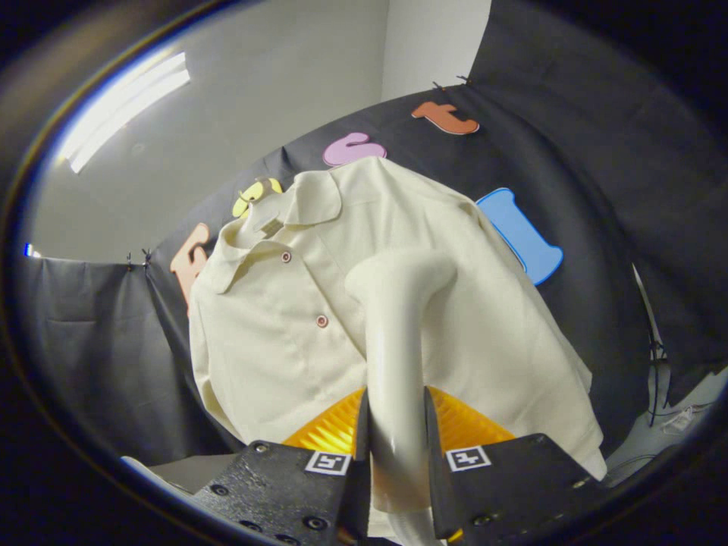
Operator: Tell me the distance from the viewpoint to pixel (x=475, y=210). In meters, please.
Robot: 0.260 meters, roughly.
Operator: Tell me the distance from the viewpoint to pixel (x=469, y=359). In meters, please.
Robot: 0.205 meters, roughly.
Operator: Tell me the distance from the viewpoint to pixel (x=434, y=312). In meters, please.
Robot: 0.228 meters, roughly.
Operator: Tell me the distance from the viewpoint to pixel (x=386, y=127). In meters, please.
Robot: 0.758 meters, roughly.
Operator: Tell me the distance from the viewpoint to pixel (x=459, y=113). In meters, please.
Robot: 0.730 meters, roughly.
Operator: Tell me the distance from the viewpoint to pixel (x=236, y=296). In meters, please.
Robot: 0.289 meters, roughly.
